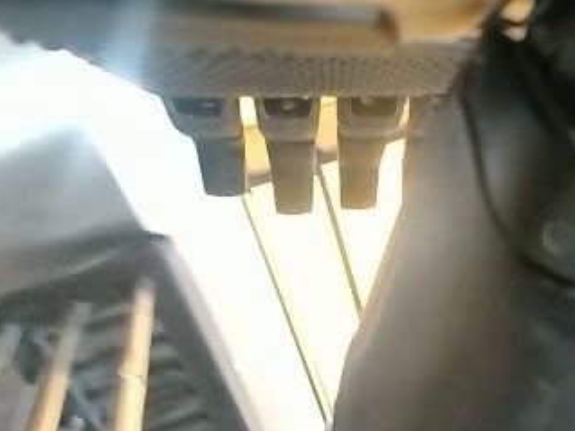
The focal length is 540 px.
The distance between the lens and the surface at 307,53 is 6.5cm.
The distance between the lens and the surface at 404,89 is 7.2cm.
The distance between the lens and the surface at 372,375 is 6.6cm.
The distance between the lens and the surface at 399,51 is 6.2cm.
